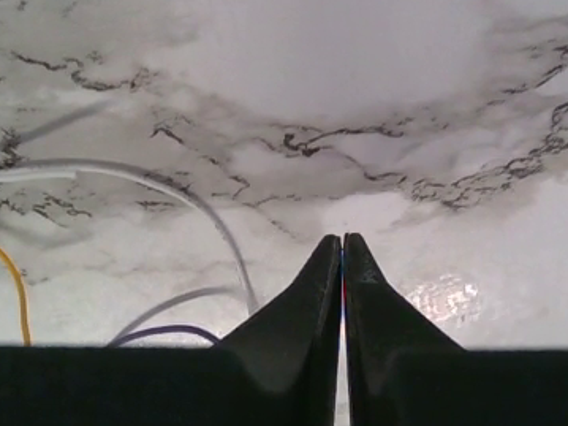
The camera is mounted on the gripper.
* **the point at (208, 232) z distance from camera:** 6.8 inches
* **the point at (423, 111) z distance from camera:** 6.2 inches
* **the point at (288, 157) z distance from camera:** 6.4 inches
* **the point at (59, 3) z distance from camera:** 6.0 inches
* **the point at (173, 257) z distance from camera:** 6.9 inches
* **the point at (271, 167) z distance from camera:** 6.5 inches
